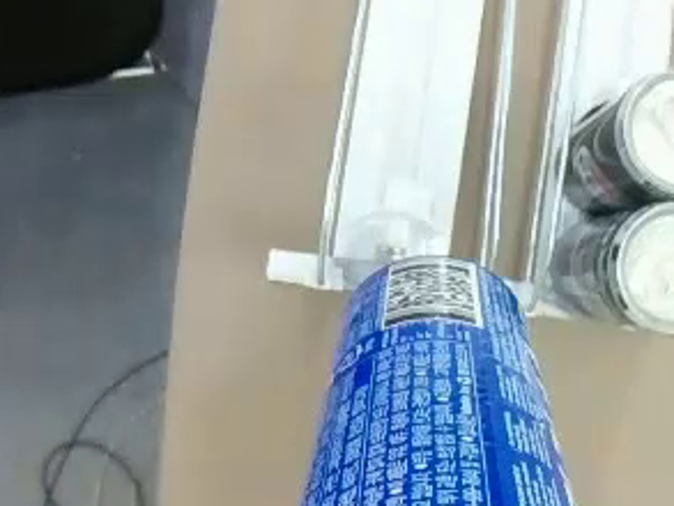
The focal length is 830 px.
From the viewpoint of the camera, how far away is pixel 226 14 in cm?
49.0

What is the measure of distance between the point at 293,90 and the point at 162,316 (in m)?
0.993

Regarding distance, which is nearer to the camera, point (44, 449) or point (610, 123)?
point (610, 123)

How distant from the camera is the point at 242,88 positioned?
19.19 inches

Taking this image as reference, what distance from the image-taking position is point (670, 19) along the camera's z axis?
470 millimetres

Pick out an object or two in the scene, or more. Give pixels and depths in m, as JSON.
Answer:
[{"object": "white dispenser", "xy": [417, 37], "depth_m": 0.479}, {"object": "blue-and-white can", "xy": [440, 497], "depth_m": 0.113}]

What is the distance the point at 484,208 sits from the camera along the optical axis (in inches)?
18.73

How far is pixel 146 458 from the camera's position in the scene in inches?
55.22

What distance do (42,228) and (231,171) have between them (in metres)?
1.059

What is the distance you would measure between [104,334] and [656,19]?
1.157 metres

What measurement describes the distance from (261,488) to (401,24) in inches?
11.27

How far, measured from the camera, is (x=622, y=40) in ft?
1.545

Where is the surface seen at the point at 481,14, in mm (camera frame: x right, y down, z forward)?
(84, -142, 477)

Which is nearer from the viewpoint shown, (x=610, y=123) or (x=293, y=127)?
(x=610, y=123)

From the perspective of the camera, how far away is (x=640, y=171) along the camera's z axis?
0.328 meters

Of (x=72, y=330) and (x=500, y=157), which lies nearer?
(x=500, y=157)

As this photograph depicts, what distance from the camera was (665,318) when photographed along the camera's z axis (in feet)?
1.065

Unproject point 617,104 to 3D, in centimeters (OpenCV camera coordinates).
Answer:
(12.1, -6.6, 34.8)
